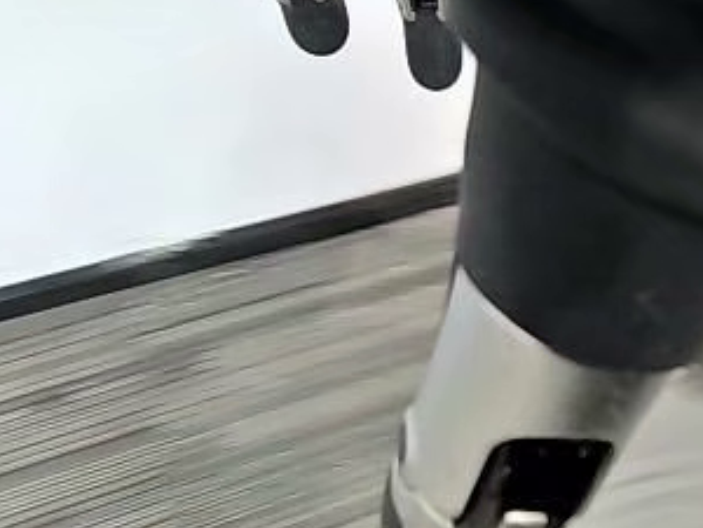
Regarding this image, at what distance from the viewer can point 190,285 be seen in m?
0.643

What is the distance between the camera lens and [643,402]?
7.3 centimetres

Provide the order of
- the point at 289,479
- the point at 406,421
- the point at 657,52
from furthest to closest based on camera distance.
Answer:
the point at 289,479 → the point at 406,421 → the point at 657,52

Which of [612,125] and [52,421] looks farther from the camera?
[52,421]

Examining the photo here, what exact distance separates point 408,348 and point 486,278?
0.560 metres

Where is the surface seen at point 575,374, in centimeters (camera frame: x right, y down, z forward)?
(2.3, 1.1, 7.2)

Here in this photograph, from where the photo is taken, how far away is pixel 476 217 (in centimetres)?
7.0

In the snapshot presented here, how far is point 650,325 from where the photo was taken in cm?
6.7

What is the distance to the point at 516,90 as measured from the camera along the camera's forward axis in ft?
0.194

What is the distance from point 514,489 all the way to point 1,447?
618mm

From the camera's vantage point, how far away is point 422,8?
169 mm

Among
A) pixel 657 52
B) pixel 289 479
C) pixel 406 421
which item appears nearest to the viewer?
pixel 657 52

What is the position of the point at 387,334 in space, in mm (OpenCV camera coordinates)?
(32, 60, 629)

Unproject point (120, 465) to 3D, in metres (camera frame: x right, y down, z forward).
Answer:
(-0.173, 0.156, 0.615)

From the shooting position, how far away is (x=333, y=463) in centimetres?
60.9

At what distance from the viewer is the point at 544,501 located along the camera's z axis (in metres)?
0.082

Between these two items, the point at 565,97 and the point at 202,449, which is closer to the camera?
the point at 565,97

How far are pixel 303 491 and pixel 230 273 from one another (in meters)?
0.188

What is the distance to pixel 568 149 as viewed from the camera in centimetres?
5.9

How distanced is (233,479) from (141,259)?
0.186 meters

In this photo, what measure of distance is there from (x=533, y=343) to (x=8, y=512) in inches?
24.72

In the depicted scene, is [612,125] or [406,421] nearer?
[612,125]

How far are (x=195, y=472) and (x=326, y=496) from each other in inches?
4.08
